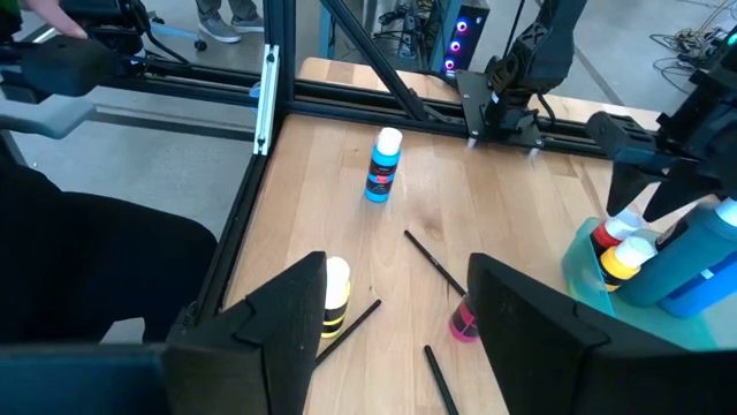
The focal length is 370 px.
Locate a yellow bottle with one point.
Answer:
(334, 296)

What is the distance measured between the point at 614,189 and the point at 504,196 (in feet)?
0.558

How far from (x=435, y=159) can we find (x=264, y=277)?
0.312m

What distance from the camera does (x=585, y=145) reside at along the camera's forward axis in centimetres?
62.4

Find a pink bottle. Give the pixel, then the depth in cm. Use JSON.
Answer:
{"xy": [463, 319], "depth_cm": 36.2}

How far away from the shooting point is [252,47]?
2329mm

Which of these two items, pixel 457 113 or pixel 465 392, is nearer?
pixel 465 392

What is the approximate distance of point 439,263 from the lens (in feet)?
1.450

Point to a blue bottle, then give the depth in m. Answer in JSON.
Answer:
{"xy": [384, 165], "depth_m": 0.448}

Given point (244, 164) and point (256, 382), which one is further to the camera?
point (244, 164)

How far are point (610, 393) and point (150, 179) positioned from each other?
180.1 cm

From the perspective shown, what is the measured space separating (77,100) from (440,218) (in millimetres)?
612

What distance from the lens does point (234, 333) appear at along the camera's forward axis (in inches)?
2.39

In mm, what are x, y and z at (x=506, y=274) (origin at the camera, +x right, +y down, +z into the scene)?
(33, 17, 88)

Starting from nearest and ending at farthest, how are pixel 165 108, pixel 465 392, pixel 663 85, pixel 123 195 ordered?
pixel 465 392
pixel 123 195
pixel 165 108
pixel 663 85

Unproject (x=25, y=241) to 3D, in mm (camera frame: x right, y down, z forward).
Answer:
(-441, 48, 479)

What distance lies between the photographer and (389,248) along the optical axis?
17.69 inches

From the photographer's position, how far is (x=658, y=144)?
0.321 meters

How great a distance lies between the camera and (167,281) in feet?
1.938

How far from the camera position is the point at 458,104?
0.649 metres
